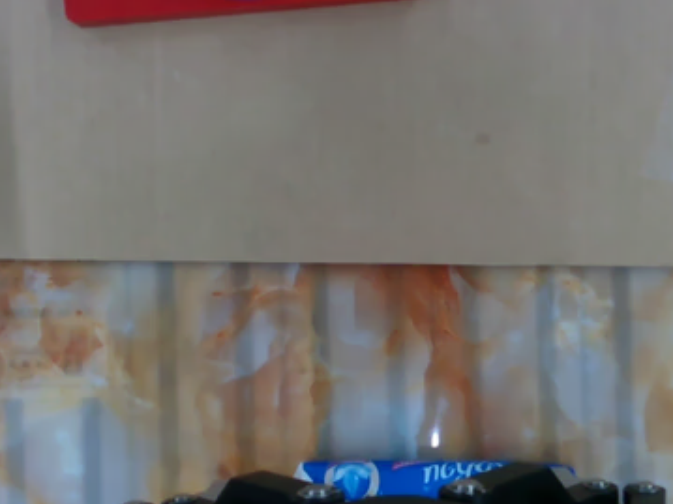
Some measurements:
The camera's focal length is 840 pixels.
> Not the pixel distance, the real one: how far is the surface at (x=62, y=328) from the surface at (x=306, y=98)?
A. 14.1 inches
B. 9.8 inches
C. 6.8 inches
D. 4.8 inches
C
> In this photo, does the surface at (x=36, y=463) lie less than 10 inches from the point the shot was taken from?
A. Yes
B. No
B
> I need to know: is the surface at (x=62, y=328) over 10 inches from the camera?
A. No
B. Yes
B
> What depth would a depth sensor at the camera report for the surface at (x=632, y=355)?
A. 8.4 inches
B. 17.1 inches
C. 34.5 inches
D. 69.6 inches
B
